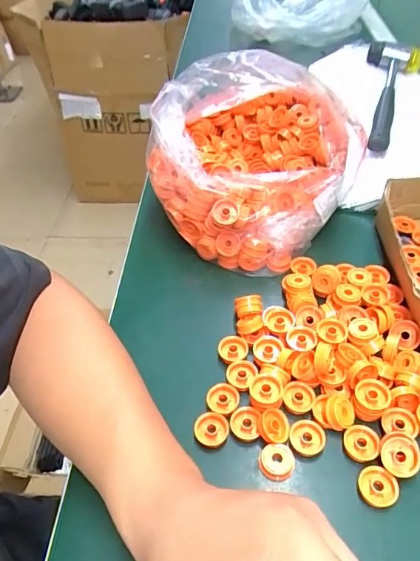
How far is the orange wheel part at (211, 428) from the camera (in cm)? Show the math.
Opposite edges: (211, 412), (211, 449)
Physical size ≈ 2.9 cm
Apparent size = 449 - 412 = 37 px
Focal length ≈ 430 px
Distance = focal length × physical size / apparent size = 430 × 2.9 / 37 = 33.7 cm
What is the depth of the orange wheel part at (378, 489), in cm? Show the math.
Opposite edges: (377, 465), (377, 508)
Physical size ≈ 3.0 cm
Apparent size = 508 - 465 = 43 px
Distance = focal length × physical size / apparent size = 430 × 3.0 / 43 = 30.0 cm
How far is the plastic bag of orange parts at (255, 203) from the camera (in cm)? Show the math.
Opposite edges: (255, 49), (255, 276)
Physical size ≈ 24.5 cm
Apparent size = 276 - 49 = 227 px
Distance = focal length × physical size / apparent size = 430 × 24.5 / 227 = 46.4 cm
